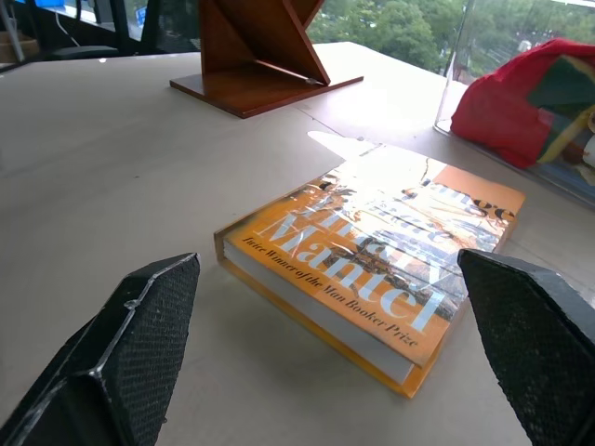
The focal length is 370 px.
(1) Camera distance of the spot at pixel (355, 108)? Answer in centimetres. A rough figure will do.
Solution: 47
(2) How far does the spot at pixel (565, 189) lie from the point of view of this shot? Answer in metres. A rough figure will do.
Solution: 0.33
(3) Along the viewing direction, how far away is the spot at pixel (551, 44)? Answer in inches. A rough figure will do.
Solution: 13
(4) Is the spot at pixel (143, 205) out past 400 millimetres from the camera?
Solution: nope
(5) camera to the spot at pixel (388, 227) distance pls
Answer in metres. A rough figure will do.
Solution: 0.24
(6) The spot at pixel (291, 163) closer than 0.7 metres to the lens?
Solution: yep
